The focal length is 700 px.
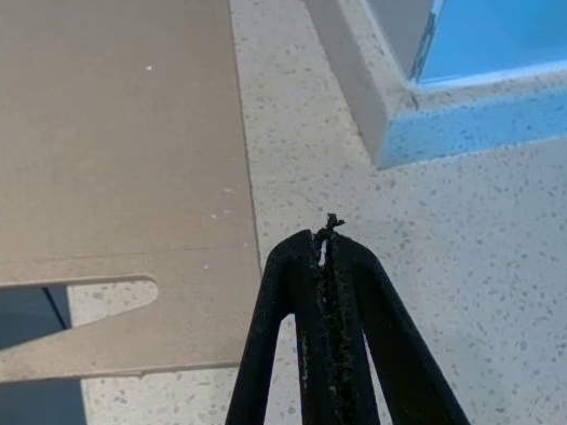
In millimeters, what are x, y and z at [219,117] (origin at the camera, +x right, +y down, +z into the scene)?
(-35, -50, 378)

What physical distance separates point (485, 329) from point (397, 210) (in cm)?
7.4

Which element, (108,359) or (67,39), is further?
(67,39)

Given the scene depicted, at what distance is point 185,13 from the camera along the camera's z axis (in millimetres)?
421

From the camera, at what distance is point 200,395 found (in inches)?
11.55

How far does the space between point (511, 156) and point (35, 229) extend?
0.250 metres

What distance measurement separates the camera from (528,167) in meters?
0.379

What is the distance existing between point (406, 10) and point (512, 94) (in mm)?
71

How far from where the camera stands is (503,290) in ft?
1.107

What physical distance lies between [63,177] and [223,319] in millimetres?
112

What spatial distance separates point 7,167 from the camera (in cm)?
34.8

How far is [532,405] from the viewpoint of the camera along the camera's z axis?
30.7 centimetres

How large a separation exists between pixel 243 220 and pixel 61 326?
0.100 m

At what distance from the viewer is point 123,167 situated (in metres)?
0.354

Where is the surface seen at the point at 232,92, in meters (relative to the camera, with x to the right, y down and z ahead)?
(-0.029, -0.065, 0.389)

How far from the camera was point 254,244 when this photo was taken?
336mm

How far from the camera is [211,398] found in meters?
0.293

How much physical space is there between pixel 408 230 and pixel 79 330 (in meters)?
0.167

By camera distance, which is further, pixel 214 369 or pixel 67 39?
pixel 67 39

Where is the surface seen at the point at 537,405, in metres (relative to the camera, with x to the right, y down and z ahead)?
(0.112, 0.086, 0.307)
